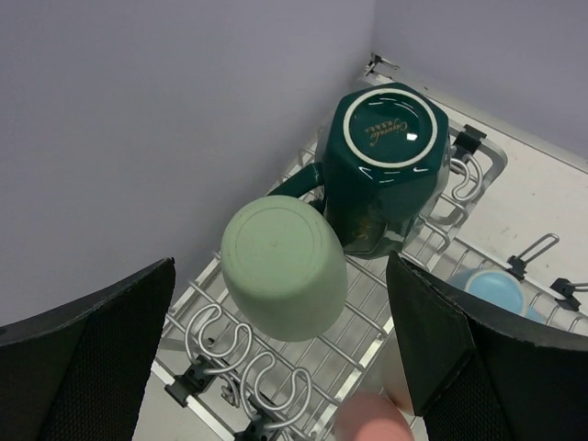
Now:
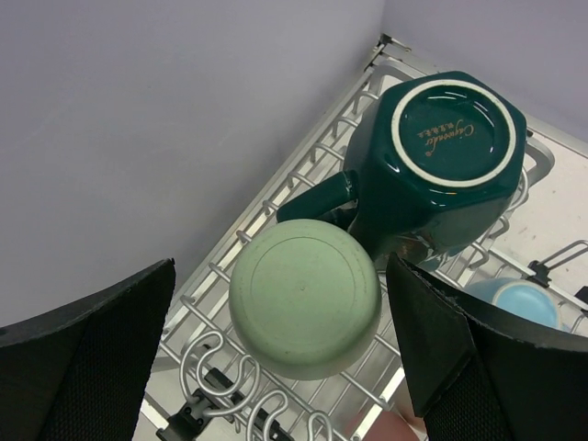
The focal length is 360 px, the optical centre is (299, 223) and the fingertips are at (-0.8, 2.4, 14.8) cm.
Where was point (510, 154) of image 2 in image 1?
[432, 142]
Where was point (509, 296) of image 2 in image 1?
[480, 282]
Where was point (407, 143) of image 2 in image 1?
[355, 137]
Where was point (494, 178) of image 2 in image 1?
[421, 160]
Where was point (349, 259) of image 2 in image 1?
[310, 223]
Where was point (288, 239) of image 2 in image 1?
[265, 209]
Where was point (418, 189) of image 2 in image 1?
[363, 171]
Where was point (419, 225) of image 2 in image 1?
[369, 201]
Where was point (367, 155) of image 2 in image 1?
[326, 147]
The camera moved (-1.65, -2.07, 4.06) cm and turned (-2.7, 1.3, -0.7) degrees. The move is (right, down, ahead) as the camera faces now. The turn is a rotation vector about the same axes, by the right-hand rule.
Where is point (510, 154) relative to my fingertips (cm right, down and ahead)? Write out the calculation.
In image 1: (432, 142)
Lens distortion: small
With the camera's turn undone = (432, 142) rotated by (2.7, -1.3, 0.7) degrees = (425, 126)
Parallax in x = 425 - 510 = -85 px
Pixels from centre = 425 - 299 = 126 px
Depth = (focal length · move right - pixels from centre · move ahead) / parallax = (360 · (-1.65) - 126 · 4.06) / (-85) = (-594 - 511.56) / (-85) = -1105.56 / (-85) = 13.0 cm
Right of the camera = (x - centre x) · depth / focal length = (510 - 299) · 13.0 / 360 = 7.6 cm
Down from the camera = (y - centre y) · depth / focal length = (154 - 223) · 13.0 / 360 = -2.5 cm
Offset = (right, down, depth) - fingertips = (7.6, -2.5, 13.0) - (-0.8, 2.4, 14.8) = (8.4, -4.9, -1.8) cm
Would closing now pinch that exact spot? no
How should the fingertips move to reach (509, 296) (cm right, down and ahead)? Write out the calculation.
In image 1: (480, 282)
Lens distortion: small
With the camera's turn undone = (480, 282) rotated by (2.7, -1.3, 0.7) degrees = (468, 266)
Parallax in x = 468 - 509 = -41 px
Pixels from centre = 468 - 299 = 169 px
Depth = (focal length · move right - pixels from centre · move ahead) / parallax = (360 · (-1.65) - 169 · 4.06) / (-41) = (-594 - 686.14) / (-41) = -1280.14 / (-41) = 31.2 cm
Right of the camera ≈ 18.4 cm
Down from the camera ≈ 6.4 cm
Offset = (right, down, depth) - fingertips = (18.4, 6.4, 31.2) - (-0.8, 2.4, 14.8) = (19.2, 4.0, 16.4) cm
Would closing now pinch that exact spot? no
